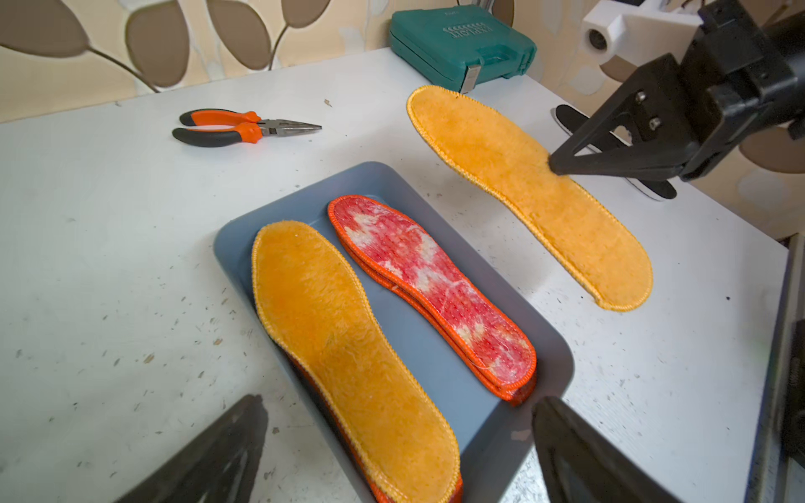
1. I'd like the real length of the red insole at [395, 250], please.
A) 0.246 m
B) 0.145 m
A)
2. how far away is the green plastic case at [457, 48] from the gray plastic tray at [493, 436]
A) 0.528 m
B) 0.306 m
A)
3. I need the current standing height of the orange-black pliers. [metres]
0.019 m
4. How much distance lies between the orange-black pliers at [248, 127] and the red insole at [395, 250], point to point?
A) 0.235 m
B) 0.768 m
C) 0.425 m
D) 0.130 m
A)
